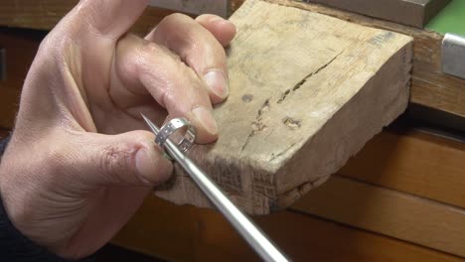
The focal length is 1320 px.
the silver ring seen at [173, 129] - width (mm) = 20
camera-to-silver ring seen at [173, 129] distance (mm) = 713
